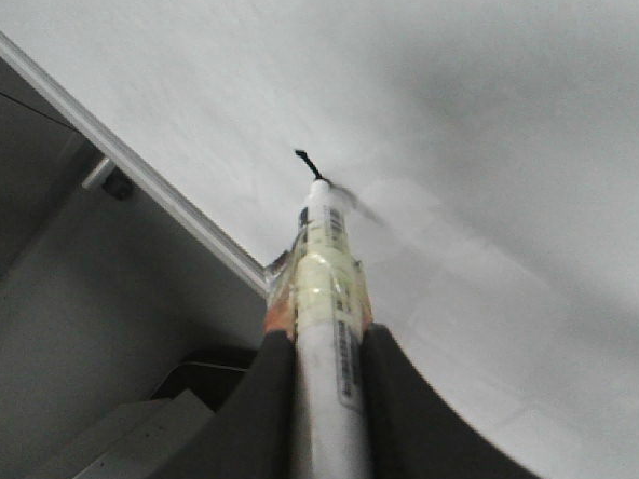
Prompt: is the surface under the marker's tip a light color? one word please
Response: yes

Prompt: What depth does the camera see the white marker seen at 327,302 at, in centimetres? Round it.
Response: 12

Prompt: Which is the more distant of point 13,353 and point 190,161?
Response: point 13,353

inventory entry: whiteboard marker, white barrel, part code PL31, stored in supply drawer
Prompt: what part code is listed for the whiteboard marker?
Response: PL31

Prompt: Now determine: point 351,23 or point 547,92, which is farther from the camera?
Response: point 351,23

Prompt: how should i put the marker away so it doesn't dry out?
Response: put its cap on firmly

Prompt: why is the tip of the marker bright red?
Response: it isn't red, the tip is black

